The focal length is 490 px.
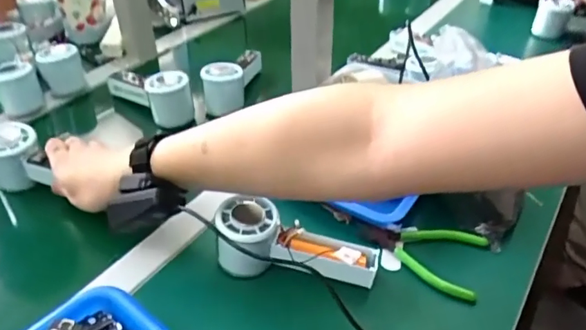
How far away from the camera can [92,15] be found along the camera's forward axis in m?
0.843

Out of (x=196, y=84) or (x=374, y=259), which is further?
(x=196, y=84)

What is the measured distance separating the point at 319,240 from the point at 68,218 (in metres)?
0.329

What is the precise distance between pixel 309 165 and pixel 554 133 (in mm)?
158

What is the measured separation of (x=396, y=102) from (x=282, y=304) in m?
0.225

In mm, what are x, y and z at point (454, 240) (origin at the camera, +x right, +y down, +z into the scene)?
(163, 76, 494)

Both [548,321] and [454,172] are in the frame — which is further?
[548,321]

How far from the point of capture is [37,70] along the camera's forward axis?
27.45 inches

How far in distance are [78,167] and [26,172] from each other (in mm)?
104

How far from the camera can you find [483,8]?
1178 millimetres

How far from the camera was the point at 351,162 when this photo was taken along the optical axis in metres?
0.330

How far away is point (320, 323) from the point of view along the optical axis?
0.431 m

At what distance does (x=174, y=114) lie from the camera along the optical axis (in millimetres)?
648

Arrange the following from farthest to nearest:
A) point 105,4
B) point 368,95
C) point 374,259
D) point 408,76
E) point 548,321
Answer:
point 105,4, point 408,76, point 548,321, point 374,259, point 368,95

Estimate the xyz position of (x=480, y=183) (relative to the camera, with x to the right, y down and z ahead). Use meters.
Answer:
(0.111, 0.011, 0.290)

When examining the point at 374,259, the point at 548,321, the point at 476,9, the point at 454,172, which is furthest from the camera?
the point at 476,9

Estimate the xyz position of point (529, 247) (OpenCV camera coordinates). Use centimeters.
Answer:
(23.5, 8.3, 48.7)

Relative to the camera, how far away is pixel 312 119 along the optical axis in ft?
1.065

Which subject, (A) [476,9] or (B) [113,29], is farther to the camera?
(A) [476,9]

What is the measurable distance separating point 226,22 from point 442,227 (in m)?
0.675

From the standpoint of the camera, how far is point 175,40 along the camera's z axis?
2.915ft

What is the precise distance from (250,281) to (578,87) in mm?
315

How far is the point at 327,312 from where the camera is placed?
436 mm
